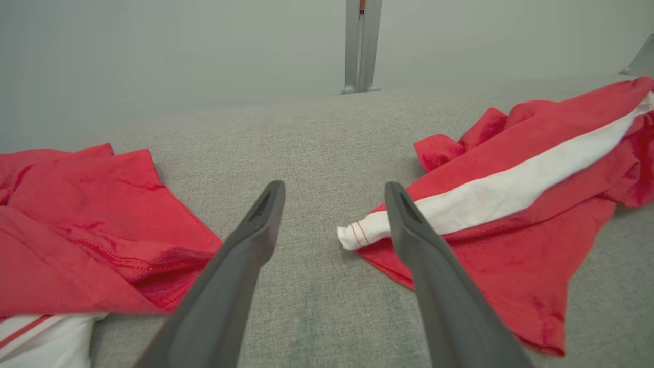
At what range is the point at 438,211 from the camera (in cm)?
15.5

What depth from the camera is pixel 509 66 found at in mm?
684

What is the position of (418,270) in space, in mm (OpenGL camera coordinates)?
(28, -29, -76)

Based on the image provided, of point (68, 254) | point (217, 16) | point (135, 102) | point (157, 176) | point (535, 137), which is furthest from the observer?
point (135, 102)

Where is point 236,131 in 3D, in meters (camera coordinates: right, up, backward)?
(-0.104, 0.052, -0.290)

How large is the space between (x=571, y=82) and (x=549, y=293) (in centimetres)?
42.8

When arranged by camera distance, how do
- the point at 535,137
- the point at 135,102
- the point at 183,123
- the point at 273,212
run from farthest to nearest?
1. the point at 135,102
2. the point at 183,123
3. the point at 535,137
4. the point at 273,212

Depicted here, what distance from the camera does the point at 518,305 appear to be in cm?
13.9

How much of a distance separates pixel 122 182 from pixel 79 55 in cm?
52.5

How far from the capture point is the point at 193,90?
0.590 meters

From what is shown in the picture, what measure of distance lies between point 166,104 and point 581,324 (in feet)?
2.494

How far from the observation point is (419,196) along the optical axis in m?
0.171

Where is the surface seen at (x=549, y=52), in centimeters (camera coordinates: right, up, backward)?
(63.0, 34.6, -67.5)

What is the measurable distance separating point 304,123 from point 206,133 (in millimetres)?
116

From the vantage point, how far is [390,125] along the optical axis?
0.285 metres

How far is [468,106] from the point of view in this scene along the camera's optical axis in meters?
0.319

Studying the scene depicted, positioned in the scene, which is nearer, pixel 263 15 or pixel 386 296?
pixel 386 296

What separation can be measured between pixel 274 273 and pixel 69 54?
681 mm

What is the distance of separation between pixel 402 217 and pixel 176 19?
61.9 centimetres

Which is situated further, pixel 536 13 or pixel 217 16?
pixel 536 13

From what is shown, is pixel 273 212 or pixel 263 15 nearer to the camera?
pixel 273 212

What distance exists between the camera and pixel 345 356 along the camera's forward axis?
133 mm

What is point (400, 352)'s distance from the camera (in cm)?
13.3
